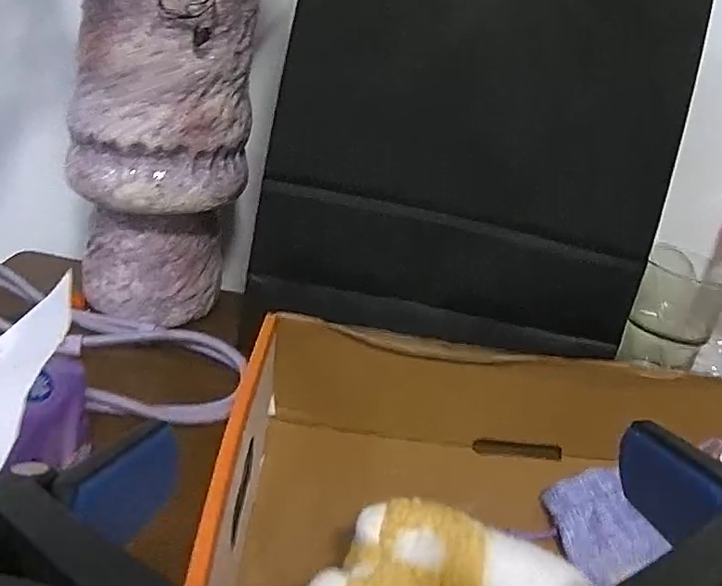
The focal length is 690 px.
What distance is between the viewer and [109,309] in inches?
19.45

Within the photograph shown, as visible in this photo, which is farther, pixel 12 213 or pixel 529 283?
pixel 12 213

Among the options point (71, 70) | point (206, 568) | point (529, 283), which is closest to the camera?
point (206, 568)

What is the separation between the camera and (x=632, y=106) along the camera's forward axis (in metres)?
0.395

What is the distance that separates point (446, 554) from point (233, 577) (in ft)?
0.321

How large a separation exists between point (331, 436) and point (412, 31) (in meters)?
0.254

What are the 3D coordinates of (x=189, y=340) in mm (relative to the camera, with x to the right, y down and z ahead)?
(-120, 34, 474)

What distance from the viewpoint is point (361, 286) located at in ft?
1.520

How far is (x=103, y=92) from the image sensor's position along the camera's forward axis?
16.43 inches

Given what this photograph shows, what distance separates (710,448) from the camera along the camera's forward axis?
43.5 cm

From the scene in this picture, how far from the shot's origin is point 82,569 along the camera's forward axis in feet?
0.232

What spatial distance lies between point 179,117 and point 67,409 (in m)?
0.209

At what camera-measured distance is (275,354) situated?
1.325ft

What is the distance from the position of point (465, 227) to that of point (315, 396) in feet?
0.470

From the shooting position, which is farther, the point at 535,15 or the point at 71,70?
the point at 71,70

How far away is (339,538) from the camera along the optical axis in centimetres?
34.4

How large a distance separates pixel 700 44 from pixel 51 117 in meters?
0.522

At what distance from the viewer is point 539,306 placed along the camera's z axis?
454mm

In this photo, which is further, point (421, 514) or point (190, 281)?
point (190, 281)

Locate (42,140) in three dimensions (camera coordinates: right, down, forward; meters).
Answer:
(-0.291, -0.134, 0.571)

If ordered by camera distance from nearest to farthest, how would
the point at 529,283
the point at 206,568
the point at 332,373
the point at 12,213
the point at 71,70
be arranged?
the point at 206,568
the point at 332,373
the point at 529,283
the point at 71,70
the point at 12,213

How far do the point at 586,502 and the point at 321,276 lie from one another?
22.3cm

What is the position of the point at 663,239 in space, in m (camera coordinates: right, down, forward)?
(0.258, -0.044, 0.550)
